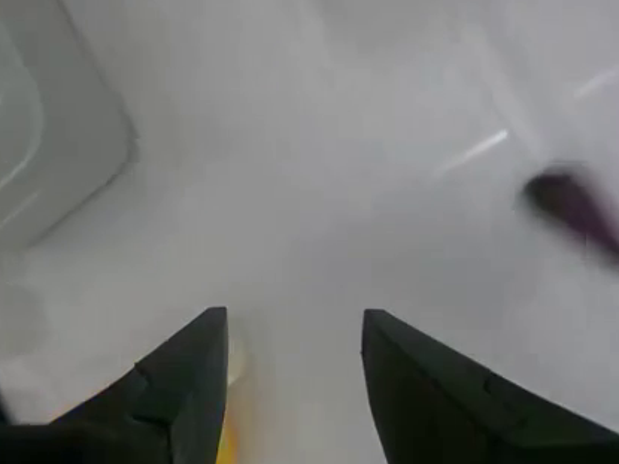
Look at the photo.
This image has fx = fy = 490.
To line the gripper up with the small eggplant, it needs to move 132 mm to the right.
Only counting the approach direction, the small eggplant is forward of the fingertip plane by 99 mm.
